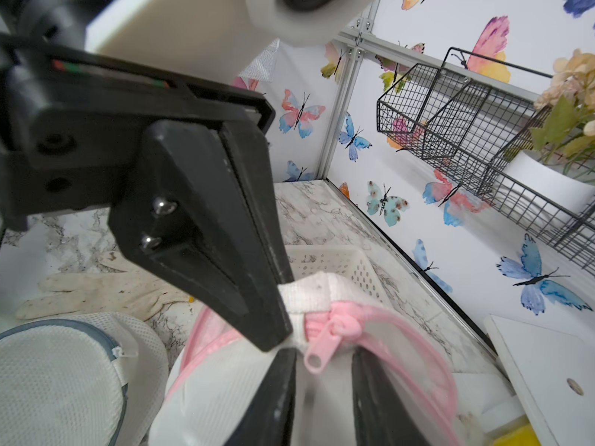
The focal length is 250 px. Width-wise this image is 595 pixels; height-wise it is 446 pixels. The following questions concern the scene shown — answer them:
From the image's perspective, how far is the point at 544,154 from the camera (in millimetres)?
281

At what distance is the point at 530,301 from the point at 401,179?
1.169ft

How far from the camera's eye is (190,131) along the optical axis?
7.8 cm

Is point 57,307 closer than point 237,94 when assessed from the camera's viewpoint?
No

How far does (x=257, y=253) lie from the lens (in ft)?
0.273

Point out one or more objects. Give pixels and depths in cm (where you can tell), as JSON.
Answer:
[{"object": "pink zipper", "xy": [334, 324], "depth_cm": 8.5}, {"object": "laundry bag", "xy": [230, 393]}]

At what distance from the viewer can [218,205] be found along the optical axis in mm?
79

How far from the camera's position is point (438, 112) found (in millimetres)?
490

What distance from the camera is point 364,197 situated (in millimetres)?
752

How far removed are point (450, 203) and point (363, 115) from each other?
0.335 metres

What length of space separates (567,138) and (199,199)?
0.400 metres

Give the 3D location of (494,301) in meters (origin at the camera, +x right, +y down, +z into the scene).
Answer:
(0.412, 0.153, 0.489)

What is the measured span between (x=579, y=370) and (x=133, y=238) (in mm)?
479

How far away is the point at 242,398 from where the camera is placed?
0.310ft

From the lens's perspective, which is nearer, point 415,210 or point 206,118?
point 206,118

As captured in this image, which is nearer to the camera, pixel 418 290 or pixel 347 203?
pixel 418 290

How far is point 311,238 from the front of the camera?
1.996 ft

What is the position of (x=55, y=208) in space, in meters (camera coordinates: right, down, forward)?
(-0.077, -0.004, 0.087)
